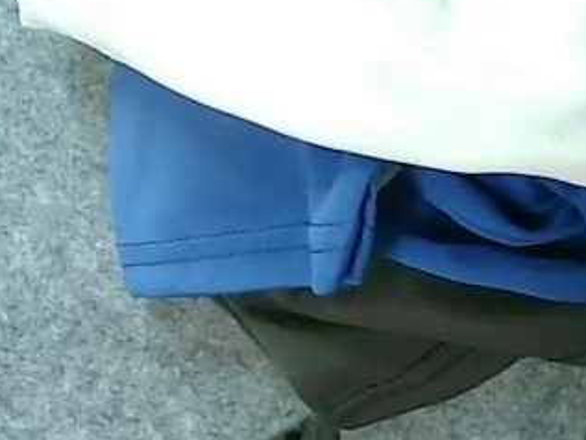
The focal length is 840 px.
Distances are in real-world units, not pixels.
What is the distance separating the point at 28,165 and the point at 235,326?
7.3cm

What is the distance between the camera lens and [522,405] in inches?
8.72

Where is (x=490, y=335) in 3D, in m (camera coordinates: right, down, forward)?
(0.046, 0.027, 0.192)

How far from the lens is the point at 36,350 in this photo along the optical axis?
25.1cm

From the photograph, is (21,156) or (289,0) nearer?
(289,0)

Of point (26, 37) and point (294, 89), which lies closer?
point (294, 89)

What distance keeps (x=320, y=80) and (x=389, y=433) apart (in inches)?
4.32

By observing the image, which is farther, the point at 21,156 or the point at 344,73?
the point at 21,156

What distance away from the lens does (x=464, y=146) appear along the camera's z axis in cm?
15.5

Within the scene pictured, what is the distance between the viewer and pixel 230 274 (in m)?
0.196

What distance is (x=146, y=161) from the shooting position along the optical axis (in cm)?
21.0

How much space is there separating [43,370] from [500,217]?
0.480 ft

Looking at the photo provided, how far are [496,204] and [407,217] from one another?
0.019 meters

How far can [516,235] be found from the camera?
0.564 feet

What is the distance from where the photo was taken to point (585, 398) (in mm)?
217

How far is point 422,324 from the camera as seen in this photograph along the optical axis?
0.193 metres

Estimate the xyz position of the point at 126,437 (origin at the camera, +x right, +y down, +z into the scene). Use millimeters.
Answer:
(-49, 64, 249)

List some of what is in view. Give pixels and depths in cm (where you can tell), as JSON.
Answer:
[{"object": "dark shirt", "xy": [540, 324], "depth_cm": 19.0}, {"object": "white shirt", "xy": [505, 4]}, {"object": "blue shirt", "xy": [281, 207]}]
